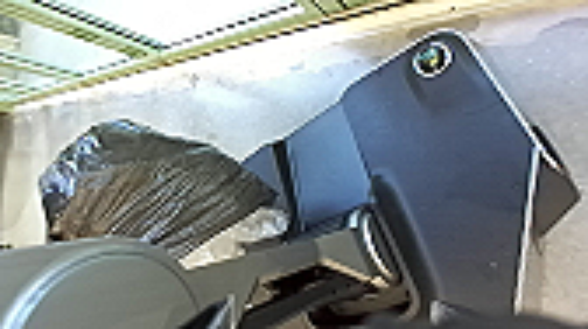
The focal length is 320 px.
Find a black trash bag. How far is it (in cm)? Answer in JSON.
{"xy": [138, 183], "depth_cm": 43.1}
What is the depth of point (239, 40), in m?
1.153
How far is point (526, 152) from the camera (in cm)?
42.3
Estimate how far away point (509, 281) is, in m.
0.423
